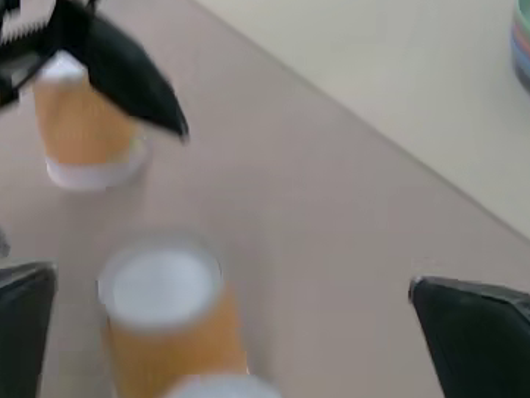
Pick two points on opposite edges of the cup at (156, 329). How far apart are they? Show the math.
Actual size ≈ 5.6 cm
Opposite edges: (104, 340), (237, 314)
Apparent size = √((237 − 104)² + (340 − 314)²) = 136 px
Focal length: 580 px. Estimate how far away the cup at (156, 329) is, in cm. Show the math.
Depth = focal length × actual size ÷ apparent size = 580 × 5.6 ÷ 136 = 23.9 cm
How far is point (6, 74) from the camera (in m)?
0.21
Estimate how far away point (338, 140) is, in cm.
42.9
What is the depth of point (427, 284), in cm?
9.7
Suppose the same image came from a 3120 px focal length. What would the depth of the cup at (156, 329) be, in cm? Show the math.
Depth = focal length × actual size ÷ apparent size = 3120 × 5.6 ÷ 136 = 128.5 cm
